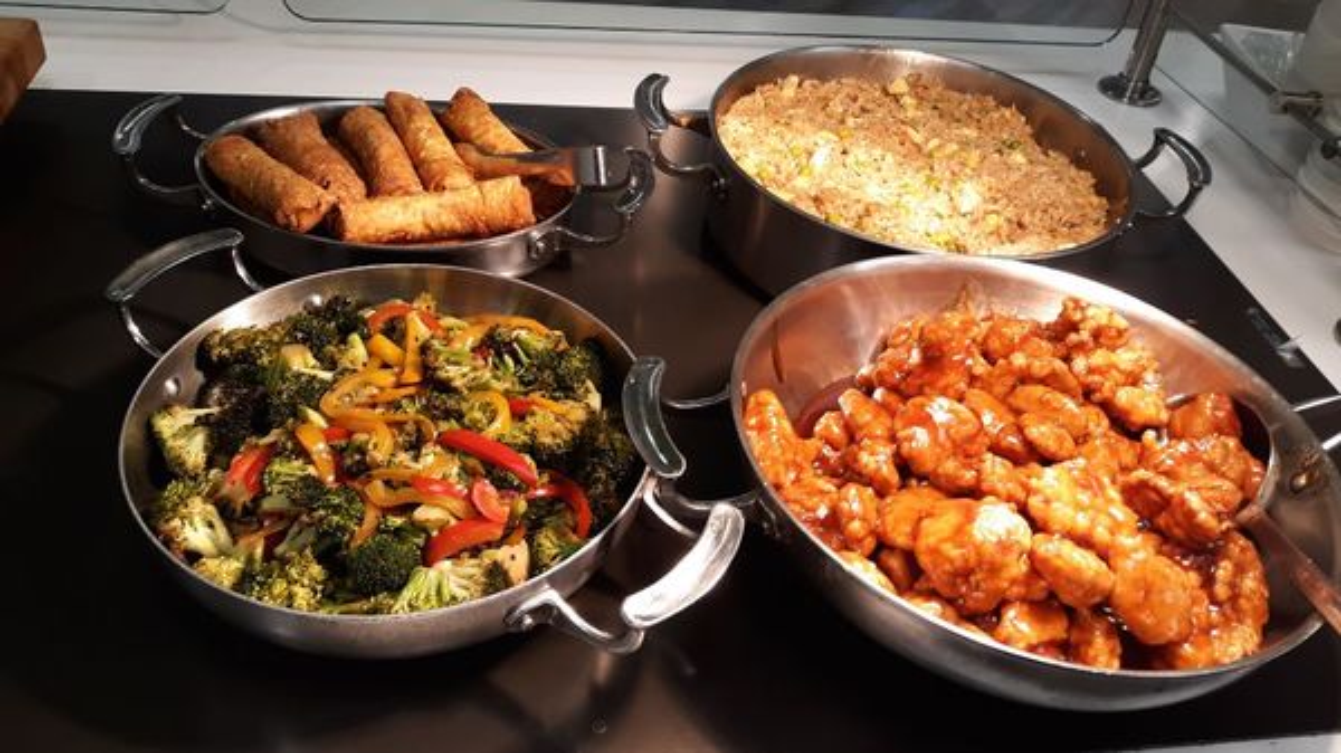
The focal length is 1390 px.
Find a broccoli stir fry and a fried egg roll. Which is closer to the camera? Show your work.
Broccoli stir fry: at (387, 456), depth ≈ 77.6 cm
Fried egg roll: at (436, 215), depth ≈ 97.0 cm
Depths: 77.6 < 97.0
Closer: broccoli stir fry
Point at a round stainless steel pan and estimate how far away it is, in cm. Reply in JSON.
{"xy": [416, 624], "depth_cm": 69.8}
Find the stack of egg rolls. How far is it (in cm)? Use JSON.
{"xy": [381, 173], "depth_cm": 101.0}
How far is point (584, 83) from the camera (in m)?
1.266
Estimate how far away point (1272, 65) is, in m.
1.275
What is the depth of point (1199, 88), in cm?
141.3
